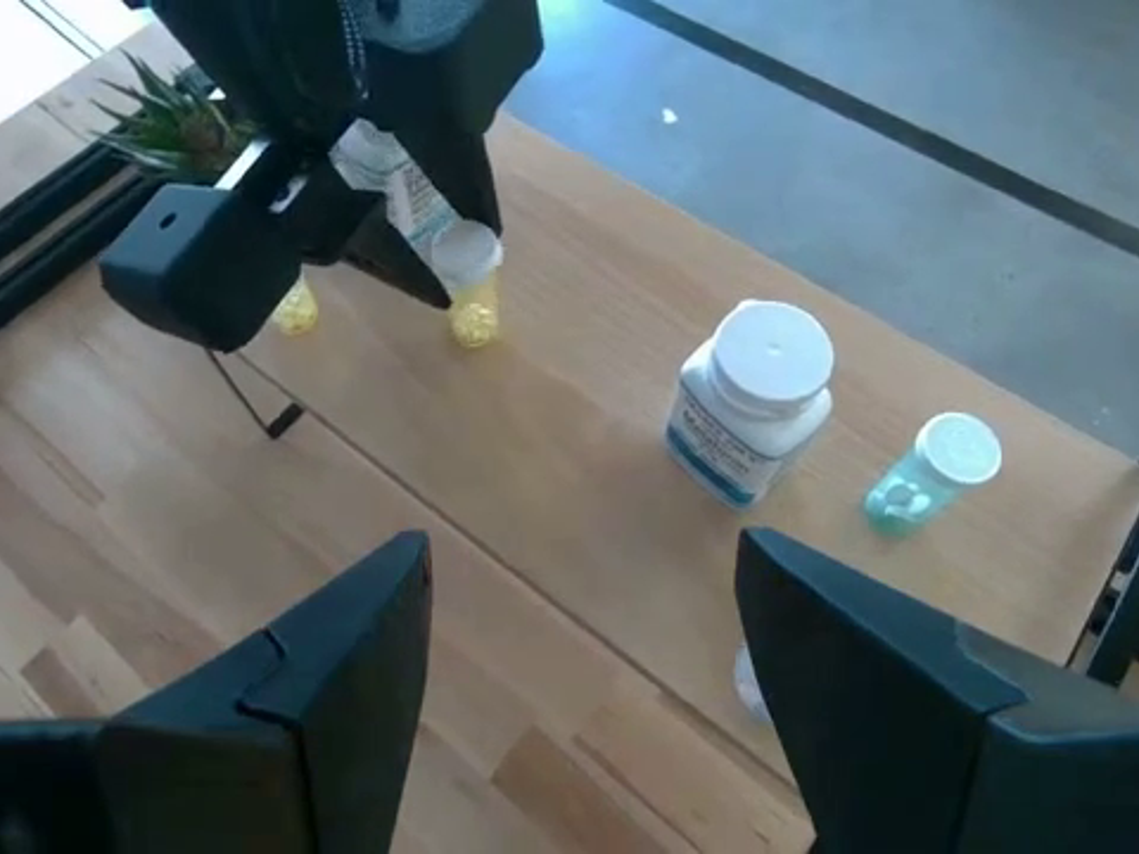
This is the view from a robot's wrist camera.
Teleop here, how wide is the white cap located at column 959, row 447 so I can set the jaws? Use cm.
2.7 cm
